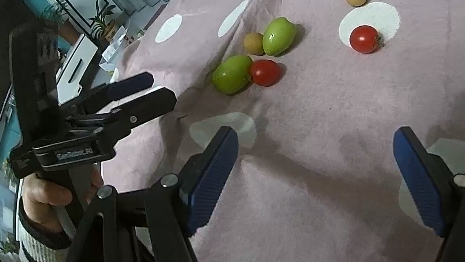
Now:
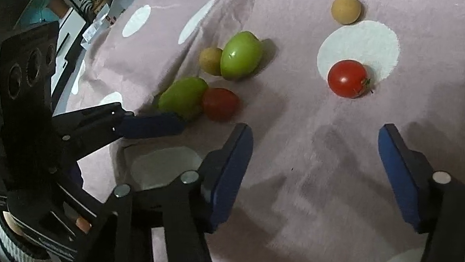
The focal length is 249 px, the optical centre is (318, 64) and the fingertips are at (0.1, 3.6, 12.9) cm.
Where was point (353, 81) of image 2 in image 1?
[368, 39]
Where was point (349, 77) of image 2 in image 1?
[366, 36]
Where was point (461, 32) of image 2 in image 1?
[443, 0]
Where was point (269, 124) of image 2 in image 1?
[307, 81]
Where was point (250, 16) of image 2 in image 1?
[280, 9]
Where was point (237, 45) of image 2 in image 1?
[276, 27]
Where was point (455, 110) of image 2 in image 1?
[444, 53]
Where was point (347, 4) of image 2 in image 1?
out of view
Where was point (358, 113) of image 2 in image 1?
[374, 63]
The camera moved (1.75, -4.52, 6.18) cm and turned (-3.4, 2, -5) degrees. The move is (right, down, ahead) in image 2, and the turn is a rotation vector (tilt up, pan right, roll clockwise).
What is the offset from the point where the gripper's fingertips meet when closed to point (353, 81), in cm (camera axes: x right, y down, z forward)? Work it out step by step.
Same point in image 1: (368, 39)
Lens distortion: small
Without the rotation = (368, 39) rotated by (3.4, -2, 5) degrees = (362, 28)
Shift in y = 28 - 81 = -53 px
Pixels from centre = 28 - 64 = -36 px
Depth = (focal length * move down - pixels from centre * move ahead) / shift = (249 * (-4.52) - (-36) * 6.18) / (-53) = (-1125.48 - (-222.48)) / (-53) = -903 / (-53) = 17.0 cm
Right of the camera = (x - centre x) * depth / focal length = (353 - 318) * 17.0 / 249 = 2.4 cm
Down from the camera = (y - centre y) * depth / focal length = (81 - 64) * 17.0 / 249 = 1.2 cm
From the fingertips = (right, down, depth) - fingertips = (2.4, 1.2, 17.0) - (0.1, 3.6, 12.9) = (2.3, -2.4, 4.1) cm
Between the fingers? no
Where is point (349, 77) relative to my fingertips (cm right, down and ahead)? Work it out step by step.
Same point in image 1: (366, 36)
Lens distortion: small
Without the rotation = (366, 36) rotated by (3.4, -2, 5) degrees = (360, 25)
Shift in y = 25 - 77 = -52 px
Pixels from centre = 25 - 64 = -39 px
Depth = (focal length * move down - pixels from centre * move ahead) / shift = (249 * (-4.52) - (-39) * 6.18) / (-52) = (-1125.48 - (-241.02)) / (-52) = -884.46 / (-52) = 17.0 cm
Right of the camera = (x - centre x) * depth / focal length = (349 - 318) * 17.0 / 249 = 2.1 cm
Down from the camera = (y - centre y) * depth / focal length = (77 - 64) * 17.0 / 249 = 0.9 cm
From the fingertips = (right, down, depth) - fingertips = (2.1, 0.9, 17.0) - (0.1, 3.6, 12.9) = (2.0, -2.7, 4.1) cm
Between the fingers? no
